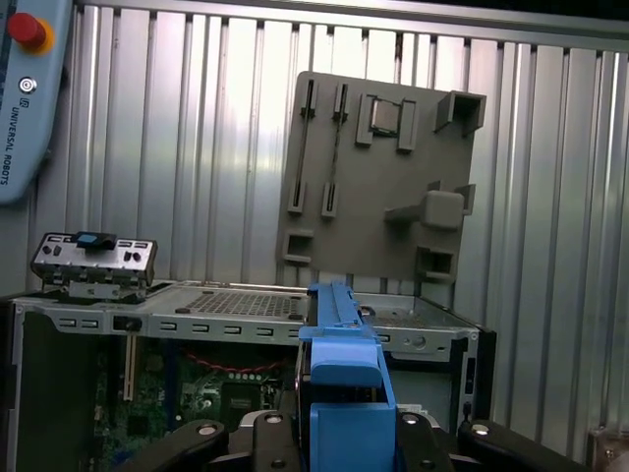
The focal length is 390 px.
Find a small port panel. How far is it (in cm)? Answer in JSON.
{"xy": [93, 259], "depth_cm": 30.1}
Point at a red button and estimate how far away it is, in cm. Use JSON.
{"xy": [28, 32], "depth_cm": 37.2}
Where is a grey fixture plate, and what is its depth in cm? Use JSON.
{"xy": [377, 187], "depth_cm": 43.4}
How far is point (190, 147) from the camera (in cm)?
43.2
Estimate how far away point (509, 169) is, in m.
0.447
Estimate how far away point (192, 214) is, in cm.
43.3
